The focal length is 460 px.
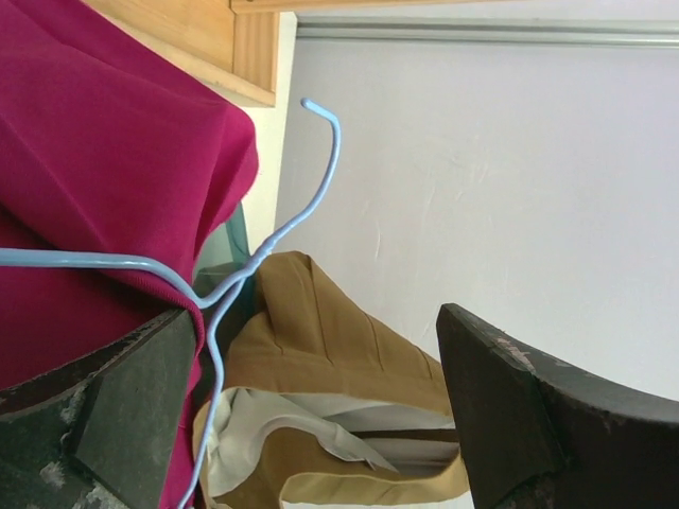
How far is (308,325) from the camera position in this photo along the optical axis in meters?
0.40

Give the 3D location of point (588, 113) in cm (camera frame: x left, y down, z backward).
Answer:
(-39.3, -22.2, -73.6)

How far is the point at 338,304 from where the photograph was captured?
0.43 m

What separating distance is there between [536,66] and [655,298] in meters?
0.41

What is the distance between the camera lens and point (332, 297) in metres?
0.44

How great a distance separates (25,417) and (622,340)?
83.0cm

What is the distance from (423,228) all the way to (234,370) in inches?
19.73

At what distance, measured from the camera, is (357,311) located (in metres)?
0.44

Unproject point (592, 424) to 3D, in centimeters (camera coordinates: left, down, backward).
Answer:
(-3.5, 2.4, -6.5)

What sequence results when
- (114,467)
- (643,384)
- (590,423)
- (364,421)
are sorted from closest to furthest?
(590,423)
(114,467)
(364,421)
(643,384)

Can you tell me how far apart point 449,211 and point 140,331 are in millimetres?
701

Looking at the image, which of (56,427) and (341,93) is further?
(341,93)

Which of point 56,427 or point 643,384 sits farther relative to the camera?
point 643,384

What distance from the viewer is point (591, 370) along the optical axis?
2.402 ft

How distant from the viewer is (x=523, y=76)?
2.461 ft

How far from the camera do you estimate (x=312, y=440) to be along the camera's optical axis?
1.157 feet

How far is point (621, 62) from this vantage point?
72.9 cm
